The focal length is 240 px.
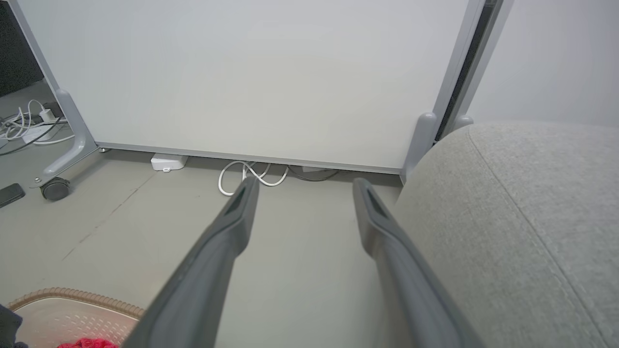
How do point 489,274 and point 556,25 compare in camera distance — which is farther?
point 556,25

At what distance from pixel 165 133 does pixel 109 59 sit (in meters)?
0.21

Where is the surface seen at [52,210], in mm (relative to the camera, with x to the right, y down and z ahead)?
(-671, 101, 595)

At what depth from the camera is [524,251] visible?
0.15 m

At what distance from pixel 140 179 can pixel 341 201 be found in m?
0.60

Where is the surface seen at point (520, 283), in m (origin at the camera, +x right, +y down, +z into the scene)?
(0.130, 0.068, 0.138)

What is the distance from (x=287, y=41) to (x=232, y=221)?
496 mm

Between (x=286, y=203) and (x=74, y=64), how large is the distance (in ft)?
2.11

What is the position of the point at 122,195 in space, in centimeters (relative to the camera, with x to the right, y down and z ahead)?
(-51.3, 6.2, 64.7)

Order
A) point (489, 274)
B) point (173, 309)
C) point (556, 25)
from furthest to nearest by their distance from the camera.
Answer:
point (556, 25), point (489, 274), point (173, 309)

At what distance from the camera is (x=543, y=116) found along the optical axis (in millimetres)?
503

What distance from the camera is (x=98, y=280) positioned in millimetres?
455

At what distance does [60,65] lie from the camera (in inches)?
22.64

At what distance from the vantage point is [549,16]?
394 millimetres

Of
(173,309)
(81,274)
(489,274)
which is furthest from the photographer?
(81,274)

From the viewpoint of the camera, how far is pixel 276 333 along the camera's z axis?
0.40m

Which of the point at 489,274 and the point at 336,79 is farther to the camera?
the point at 336,79

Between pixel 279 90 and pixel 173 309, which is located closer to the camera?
pixel 173 309

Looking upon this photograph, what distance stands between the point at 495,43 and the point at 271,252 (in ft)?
2.02

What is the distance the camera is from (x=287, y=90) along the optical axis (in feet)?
1.79

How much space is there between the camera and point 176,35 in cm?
50.1

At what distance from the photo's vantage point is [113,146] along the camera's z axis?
0.72 m

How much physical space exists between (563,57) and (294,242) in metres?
0.66
